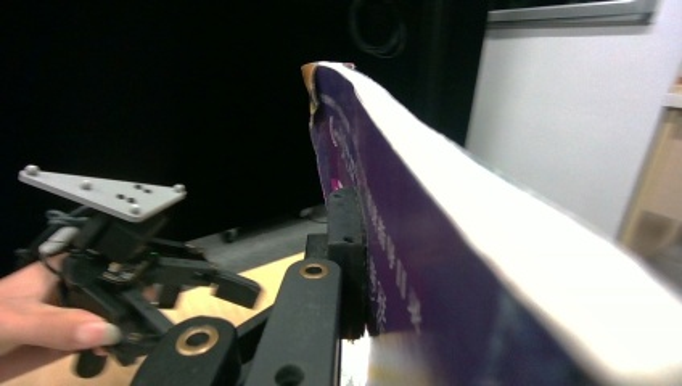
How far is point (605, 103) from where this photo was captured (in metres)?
1.18

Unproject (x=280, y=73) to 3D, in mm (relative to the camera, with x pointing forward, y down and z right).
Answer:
(1310, -449, -222)

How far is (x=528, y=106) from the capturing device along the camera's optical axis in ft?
4.58

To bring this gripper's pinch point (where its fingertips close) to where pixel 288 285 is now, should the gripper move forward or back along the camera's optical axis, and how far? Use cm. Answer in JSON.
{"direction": "back", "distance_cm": 3.7}

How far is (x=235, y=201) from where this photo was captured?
56.74 inches

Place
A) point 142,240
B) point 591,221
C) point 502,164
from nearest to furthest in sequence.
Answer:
point 142,240
point 591,221
point 502,164

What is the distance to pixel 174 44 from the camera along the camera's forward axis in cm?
108.2

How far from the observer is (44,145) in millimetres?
1009

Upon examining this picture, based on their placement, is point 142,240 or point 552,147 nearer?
point 142,240

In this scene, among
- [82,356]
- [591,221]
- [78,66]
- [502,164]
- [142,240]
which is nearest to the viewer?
[142,240]

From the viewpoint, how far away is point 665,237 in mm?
1452

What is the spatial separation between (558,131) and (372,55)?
78.2cm

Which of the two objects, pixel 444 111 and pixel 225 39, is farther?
pixel 444 111

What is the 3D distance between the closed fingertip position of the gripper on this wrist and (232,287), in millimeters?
218

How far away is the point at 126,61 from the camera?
3.393 feet

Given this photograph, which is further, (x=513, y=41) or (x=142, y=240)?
(x=513, y=41)

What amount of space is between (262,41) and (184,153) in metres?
0.49

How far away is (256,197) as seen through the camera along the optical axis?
1489 millimetres

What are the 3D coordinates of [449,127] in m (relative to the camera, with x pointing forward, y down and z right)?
(1.469, -0.273, 0.462)

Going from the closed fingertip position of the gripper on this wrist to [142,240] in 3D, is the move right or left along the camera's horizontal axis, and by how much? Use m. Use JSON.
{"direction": "left", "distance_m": 0.153}

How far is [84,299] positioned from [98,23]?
3.435 feet

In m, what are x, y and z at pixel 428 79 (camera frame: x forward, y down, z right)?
(1.399, -0.453, 0.356)

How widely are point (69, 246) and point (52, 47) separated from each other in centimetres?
102.0

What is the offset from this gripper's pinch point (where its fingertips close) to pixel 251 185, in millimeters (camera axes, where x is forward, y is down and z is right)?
(1340, -35, -374)

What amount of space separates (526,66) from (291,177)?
1053mm

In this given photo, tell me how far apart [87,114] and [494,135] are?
1.53 m

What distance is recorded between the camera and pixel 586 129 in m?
1.25
